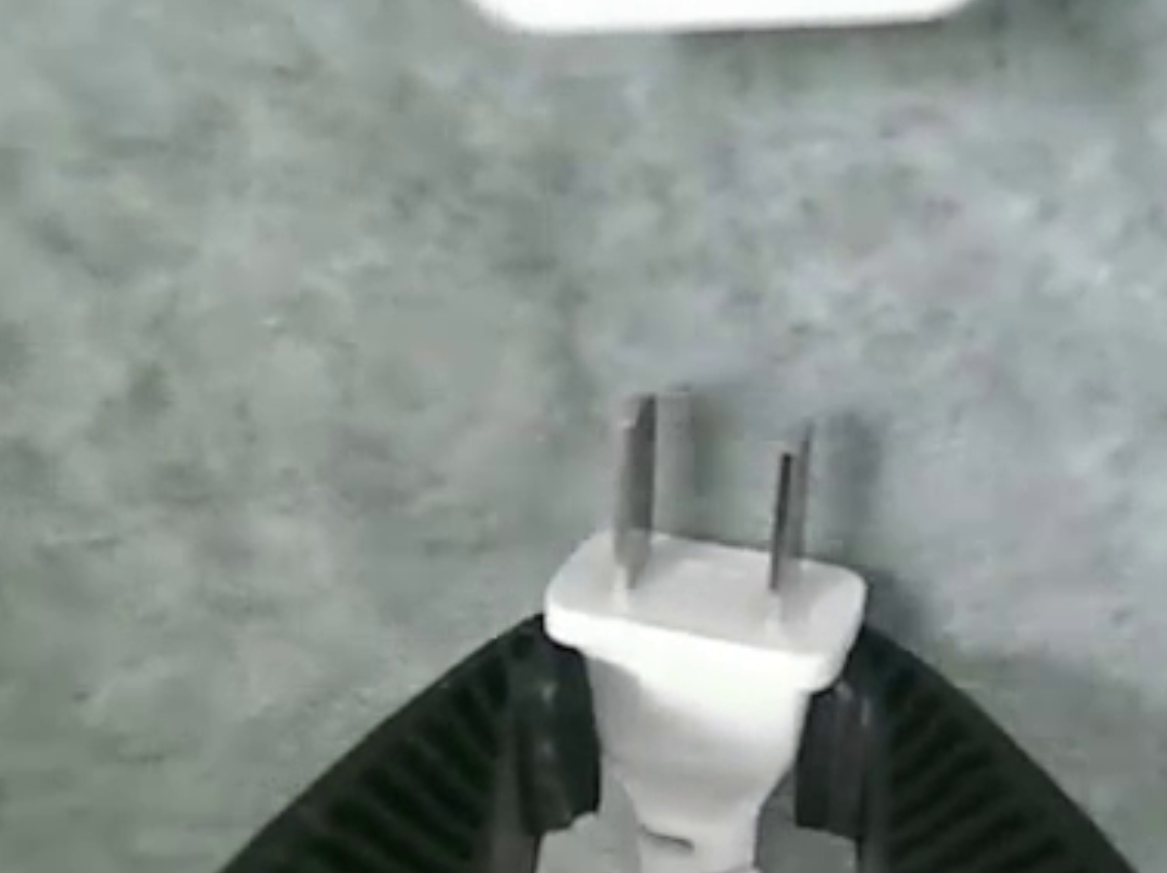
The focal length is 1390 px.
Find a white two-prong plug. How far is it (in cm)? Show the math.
Pixel: (705, 640)
Endpoints: (548, 625), (802, 720)
Size in pixels = sqrt((802 - 548)^2 + (720 - 625)^2) = 271 px
Real size ≈ 2.2 cm
Distance = focal length * real size / size in pixels = 1390 * 2.2 / 271 = 11.3 cm
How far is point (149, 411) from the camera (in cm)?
12.4
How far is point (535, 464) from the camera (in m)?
0.12
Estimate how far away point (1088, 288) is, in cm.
10.2
